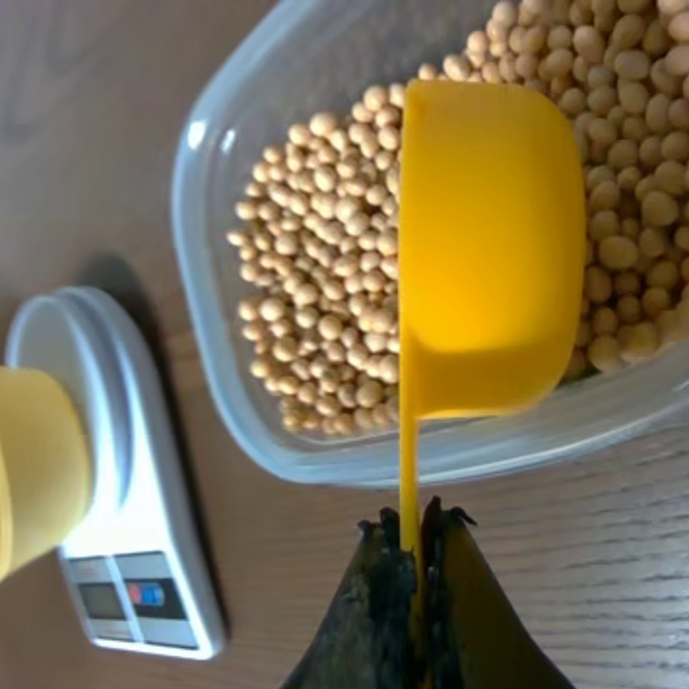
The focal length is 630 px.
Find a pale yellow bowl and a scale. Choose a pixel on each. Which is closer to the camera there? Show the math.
Pale yellow bowl: pixel (8, 447), depth ~ 29.6 cm
Scale: pixel (129, 552), depth ~ 35.3 cm
Comparison: 29.6 < 35.3
Closer to the camera: pale yellow bowl
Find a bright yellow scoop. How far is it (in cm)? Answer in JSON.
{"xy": [492, 187], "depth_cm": 9.8}
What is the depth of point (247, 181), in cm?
19.3
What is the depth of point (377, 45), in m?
0.16
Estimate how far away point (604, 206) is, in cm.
13.7
